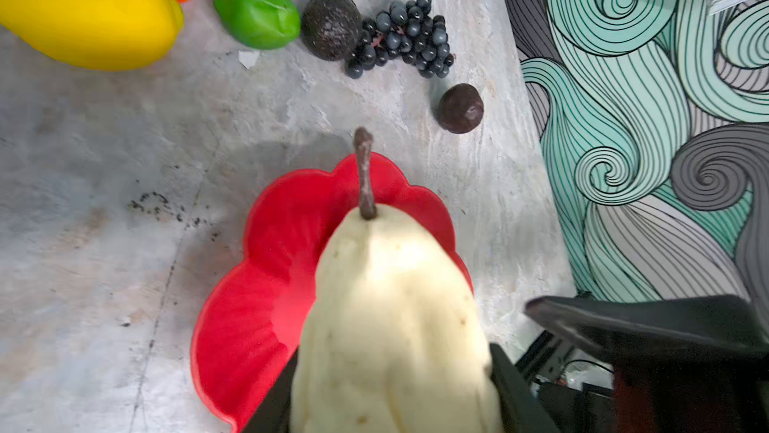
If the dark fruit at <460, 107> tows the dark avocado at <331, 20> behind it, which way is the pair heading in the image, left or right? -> right
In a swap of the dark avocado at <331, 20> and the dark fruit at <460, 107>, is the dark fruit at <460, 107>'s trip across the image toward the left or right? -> left
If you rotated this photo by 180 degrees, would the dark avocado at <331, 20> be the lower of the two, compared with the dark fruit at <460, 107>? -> yes
